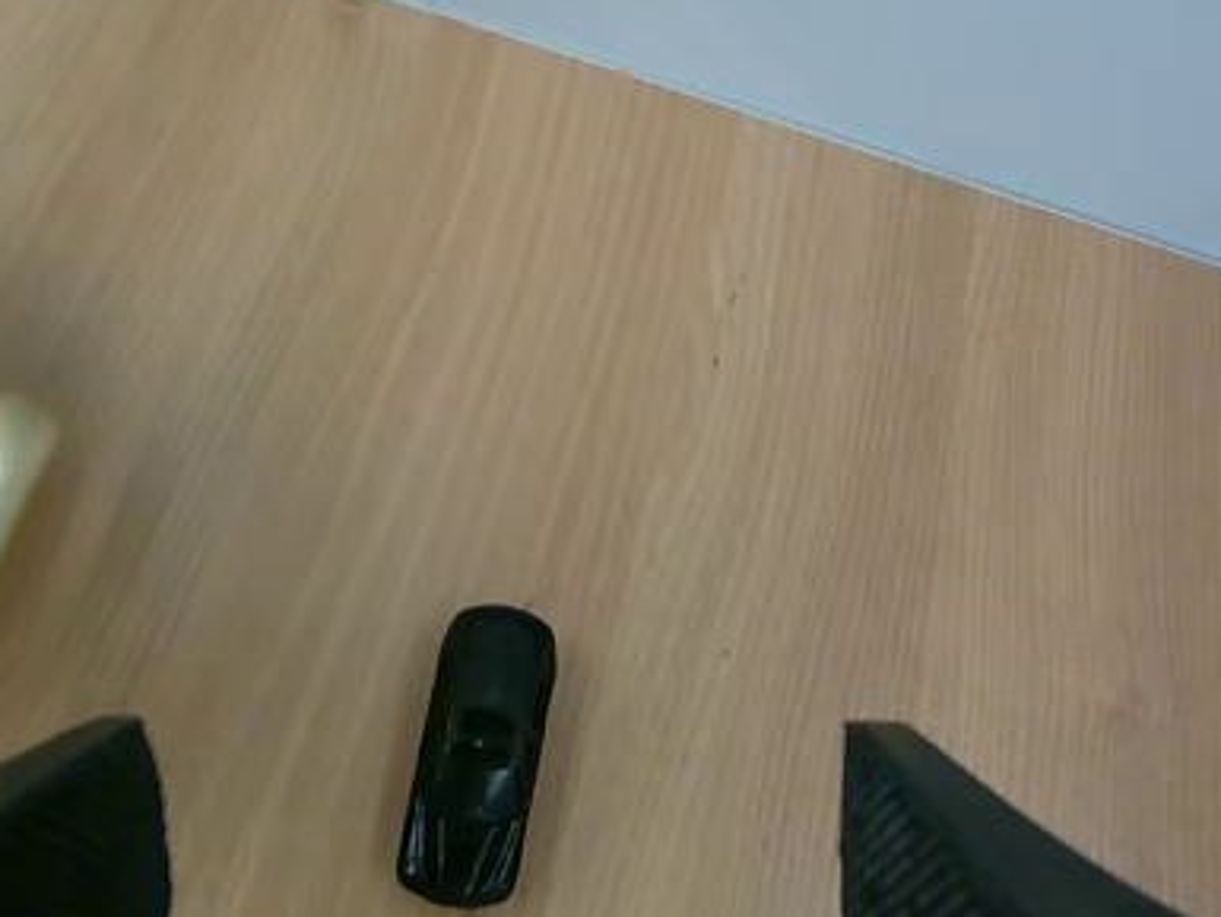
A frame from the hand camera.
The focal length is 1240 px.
### Ignore everything else; how wide is the small black toy car in centimeters? Write numbers in words.
three centimetres

### How long is the small black toy car from one end to the other in centimeters? Write numbers in words.
seven centimetres

### The pot handle vs the small black toy car, which is nearer the lens?
the pot handle

### How far is the small black toy car seen at (496,664) from the pot handle seen at (17,439) in centimeters? Write numbers in words.
twelve centimetres

